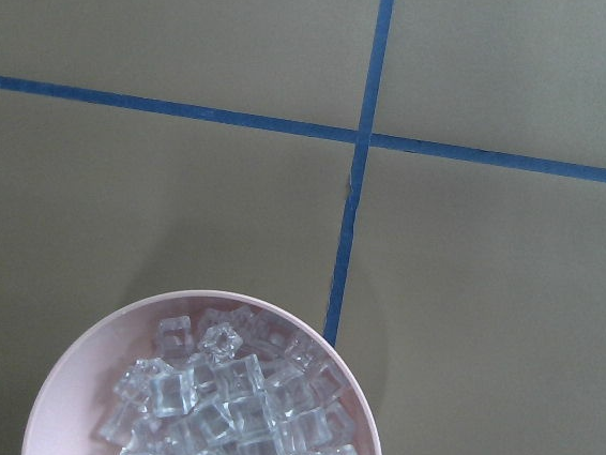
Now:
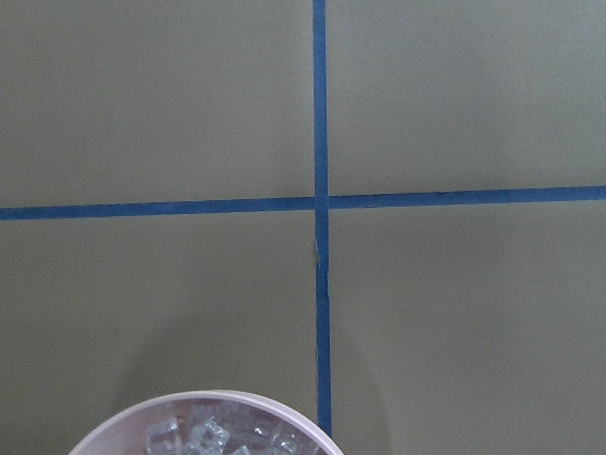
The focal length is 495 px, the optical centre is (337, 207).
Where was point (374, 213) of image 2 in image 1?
[413, 158]
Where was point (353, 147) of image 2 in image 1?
[405, 88]
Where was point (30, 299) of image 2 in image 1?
[54, 178]
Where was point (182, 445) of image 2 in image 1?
[193, 343]
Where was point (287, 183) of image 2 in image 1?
[332, 112]
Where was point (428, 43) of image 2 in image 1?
out of view
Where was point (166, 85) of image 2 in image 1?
out of view
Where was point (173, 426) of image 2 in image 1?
[185, 324]
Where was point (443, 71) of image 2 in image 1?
[511, 29]
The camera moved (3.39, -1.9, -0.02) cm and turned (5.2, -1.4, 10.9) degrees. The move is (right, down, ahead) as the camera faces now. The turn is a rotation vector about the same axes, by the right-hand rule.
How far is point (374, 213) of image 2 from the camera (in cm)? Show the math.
Match in image 1: (413, 158)
Lens distortion: small
Without the rotation = (413, 158) rotated by (-5.2, 1.4, -10.9) degrees = (418, 188)
Disparity in x = 418 - 374 = 44 px
Pixels from centre = 418 - 337 = 81 px
Depth = (focal length * move right - pixels from centre * move ahead) / disparity = (495 * 3.39 - 81 * (-0.02)) / 44 = (1678.05 - (-1.62)) / 44 = 1679.67 / 44 = 38.2 cm
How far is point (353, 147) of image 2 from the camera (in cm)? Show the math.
Match in image 1: (405, 88)
Lens distortion: small
Without the rotation = (405, 88) rotated by (-5.2, 1.4, -10.9) degrees = (397, 122)
Disparity in x = 397 - 353 = 44 px
Pixels from centre = 397 - 337 = 60 px
Depth = (focal length * move right - pixels from centre * move ahead) / disparity = (495 * 3.39 - 60 * (-0.02)) / 44 = (1678.05 - (-1.2)) / 44 = 1679.25 / 44 = 38.2 cm
